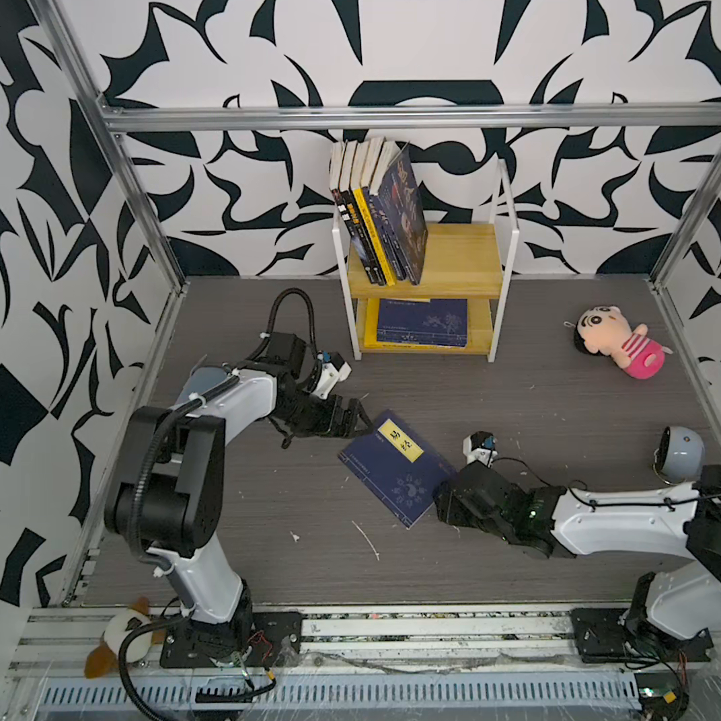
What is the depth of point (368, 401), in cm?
102.7
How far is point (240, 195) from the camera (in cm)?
111.6
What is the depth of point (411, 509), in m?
0.874
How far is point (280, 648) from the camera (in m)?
0.742
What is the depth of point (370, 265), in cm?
90.0
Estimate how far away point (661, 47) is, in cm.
88.3
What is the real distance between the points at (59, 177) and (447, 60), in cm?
69.5
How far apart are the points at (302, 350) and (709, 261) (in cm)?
89.1
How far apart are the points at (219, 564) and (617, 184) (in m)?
1.042
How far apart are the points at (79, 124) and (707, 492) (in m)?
1.114
